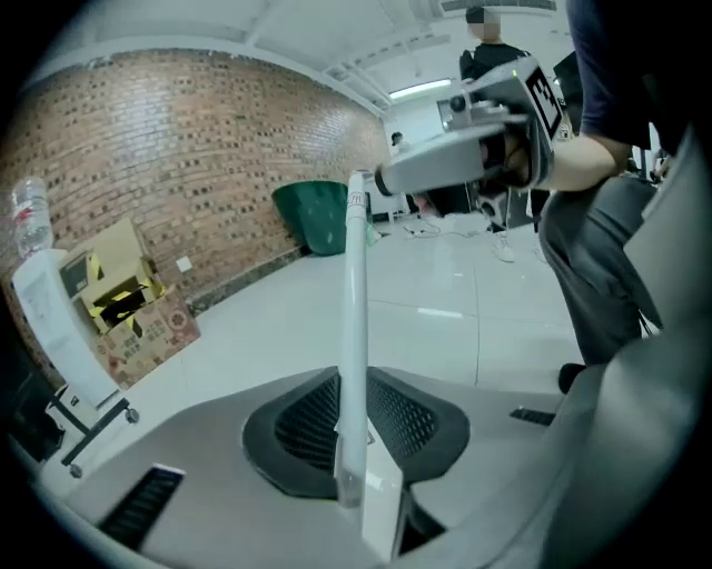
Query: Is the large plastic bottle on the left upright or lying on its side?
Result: Upright
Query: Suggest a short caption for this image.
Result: Handheld device in a brick-walled room
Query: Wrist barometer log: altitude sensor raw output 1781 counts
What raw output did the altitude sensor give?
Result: The altitude sensor gave a raw output of 1781 counts.
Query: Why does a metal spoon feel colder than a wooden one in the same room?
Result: Metal conducts heat away from your hand faster than wood does, so it feels colder even at the same temperature.
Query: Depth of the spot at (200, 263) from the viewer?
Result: 99.4 cm.
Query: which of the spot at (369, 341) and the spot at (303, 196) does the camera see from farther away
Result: The spot at (303, 196).
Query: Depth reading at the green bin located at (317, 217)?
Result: 128.3 cm.
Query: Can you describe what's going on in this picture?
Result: A fisheye camera looks out over a bright room with a white tiled floor and a brick wall, where people are standing and one near the camera has a gripper-like device at their hand, close to a long white tube.
